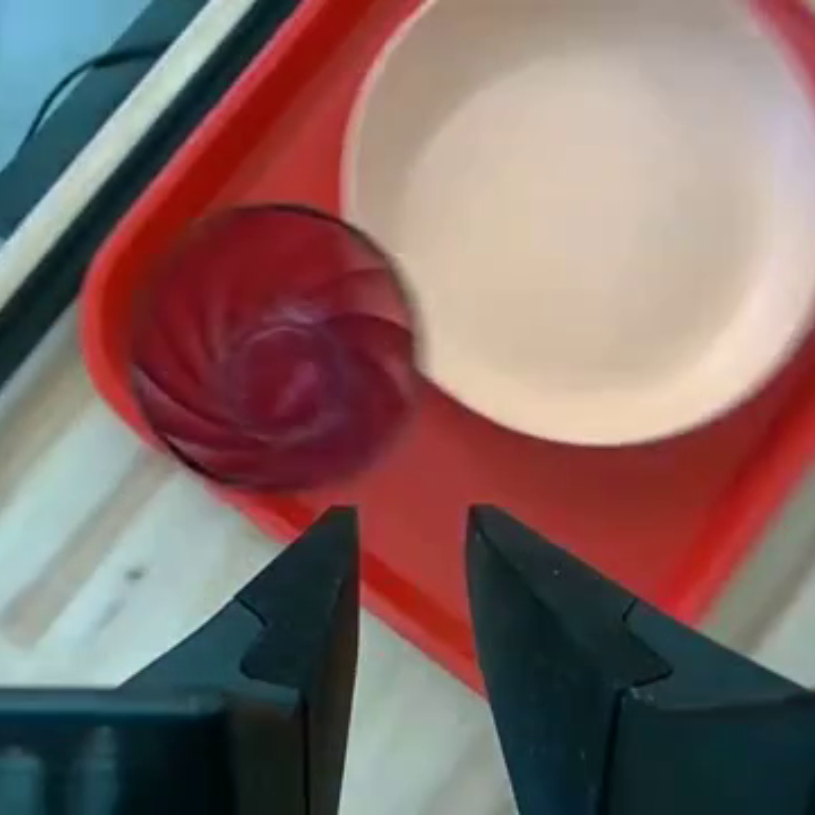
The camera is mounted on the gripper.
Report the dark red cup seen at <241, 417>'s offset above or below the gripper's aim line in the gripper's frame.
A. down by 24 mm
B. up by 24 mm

A

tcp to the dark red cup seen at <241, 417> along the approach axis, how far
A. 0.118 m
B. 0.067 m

A

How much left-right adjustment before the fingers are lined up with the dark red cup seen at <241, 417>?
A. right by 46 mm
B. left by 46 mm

B

